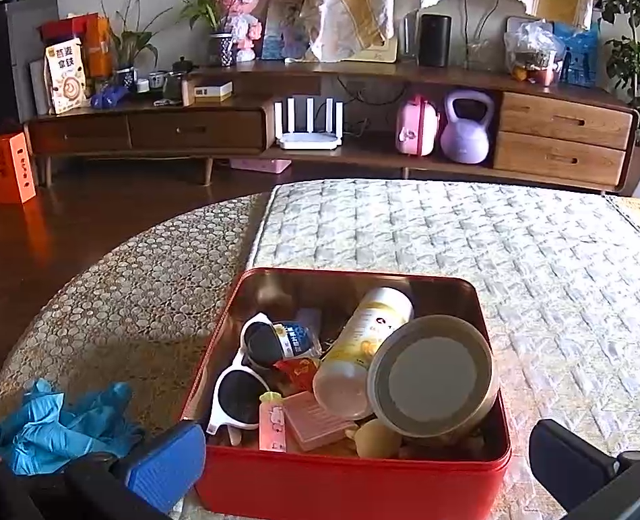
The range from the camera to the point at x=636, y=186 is 1.63 meters.
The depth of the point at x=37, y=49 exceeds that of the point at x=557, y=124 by 0.32 meters.
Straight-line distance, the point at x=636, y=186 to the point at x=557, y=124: 0.42 meters.
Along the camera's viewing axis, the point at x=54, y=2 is 1.94 meters out.
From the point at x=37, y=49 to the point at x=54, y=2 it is 0.27 meters.
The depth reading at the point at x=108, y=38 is 1.99 meters.
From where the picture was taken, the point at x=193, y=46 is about 1.98 meters away.
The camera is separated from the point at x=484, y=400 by 0.25 meters.
